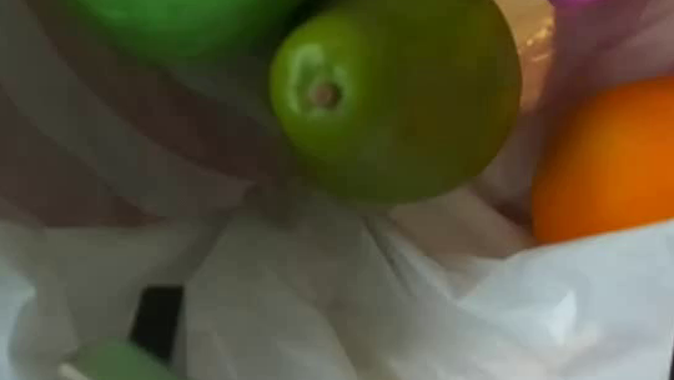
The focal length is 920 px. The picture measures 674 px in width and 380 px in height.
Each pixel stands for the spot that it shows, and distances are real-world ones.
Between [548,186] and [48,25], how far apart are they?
0.161 m

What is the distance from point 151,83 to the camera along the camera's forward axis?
261 millimetres

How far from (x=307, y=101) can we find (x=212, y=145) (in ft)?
0.203

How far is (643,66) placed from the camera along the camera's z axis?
0.313 meters

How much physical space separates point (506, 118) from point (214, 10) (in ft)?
0.267

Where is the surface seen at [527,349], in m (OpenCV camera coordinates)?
(0.046, 0.039, 0.230)

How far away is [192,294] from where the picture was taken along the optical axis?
233mm

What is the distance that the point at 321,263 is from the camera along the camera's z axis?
0.261 metres

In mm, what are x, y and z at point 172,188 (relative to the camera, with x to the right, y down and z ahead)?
(-48, -1, 265)

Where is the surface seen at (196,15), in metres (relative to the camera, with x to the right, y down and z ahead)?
(-0.033, -0.040, 0.210)

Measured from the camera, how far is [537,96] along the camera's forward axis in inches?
12.16

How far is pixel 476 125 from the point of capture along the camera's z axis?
23.2 cm

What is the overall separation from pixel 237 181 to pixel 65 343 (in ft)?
0.327

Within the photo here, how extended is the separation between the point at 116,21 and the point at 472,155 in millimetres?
94

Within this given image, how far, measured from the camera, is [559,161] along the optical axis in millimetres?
296

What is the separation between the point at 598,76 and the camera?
31.0 cm

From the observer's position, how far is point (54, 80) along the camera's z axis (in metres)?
0.243

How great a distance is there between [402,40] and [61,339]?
0.340 feet
